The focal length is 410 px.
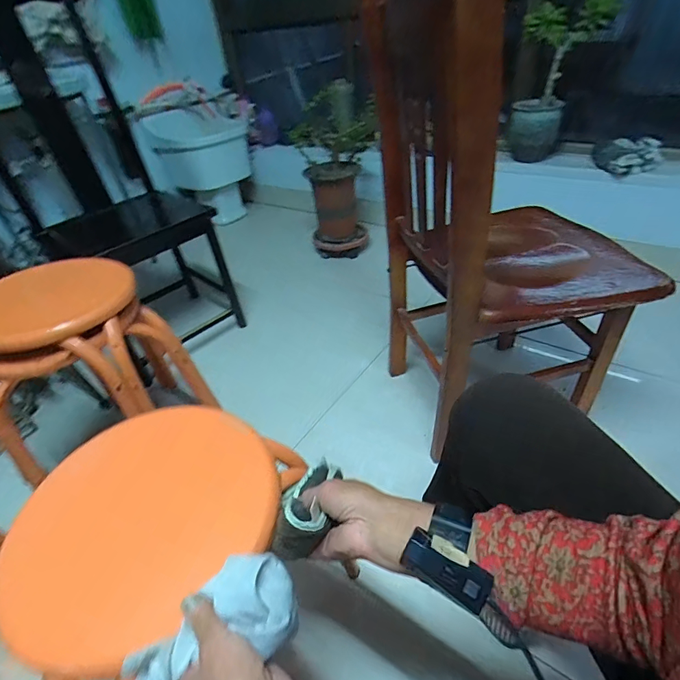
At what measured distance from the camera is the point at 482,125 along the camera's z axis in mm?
572

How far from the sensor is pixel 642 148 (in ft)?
4.419

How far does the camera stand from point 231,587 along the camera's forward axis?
13.66 inches

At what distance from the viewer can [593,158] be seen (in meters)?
1.373

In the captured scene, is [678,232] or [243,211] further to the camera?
[243,211]

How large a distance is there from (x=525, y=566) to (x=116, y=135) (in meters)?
2.327

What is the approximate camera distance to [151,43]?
209.3 cm

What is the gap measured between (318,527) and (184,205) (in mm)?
1346

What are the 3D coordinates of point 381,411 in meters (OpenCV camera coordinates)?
(0.112, 0.193, 1.106)

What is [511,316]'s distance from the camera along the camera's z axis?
71.0 centimetres

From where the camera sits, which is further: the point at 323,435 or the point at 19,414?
the point at 19,414

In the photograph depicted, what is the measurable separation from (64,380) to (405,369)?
3.611 ft

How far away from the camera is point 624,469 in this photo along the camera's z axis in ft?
1.478

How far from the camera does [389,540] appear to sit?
0.379 metres

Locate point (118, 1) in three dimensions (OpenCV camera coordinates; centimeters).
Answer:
(-102.7, -156.7, 190.0)

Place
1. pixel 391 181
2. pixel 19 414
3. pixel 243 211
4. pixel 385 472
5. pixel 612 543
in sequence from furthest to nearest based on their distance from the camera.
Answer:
pixel 243 211
pixel 19 414
pixel 385 472
pixel 391 181
pixel 612 543

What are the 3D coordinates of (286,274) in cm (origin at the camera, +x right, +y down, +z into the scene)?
(-22.9, -28.2, 176.5)

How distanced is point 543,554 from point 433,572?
3.82 inches

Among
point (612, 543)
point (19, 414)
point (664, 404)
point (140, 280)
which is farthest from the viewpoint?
point (140, 280)

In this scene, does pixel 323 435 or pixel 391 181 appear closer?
pixel 391 181

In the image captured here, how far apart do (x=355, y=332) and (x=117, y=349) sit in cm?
103.9

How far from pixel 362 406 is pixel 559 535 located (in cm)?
76.5

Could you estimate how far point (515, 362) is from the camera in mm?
1216
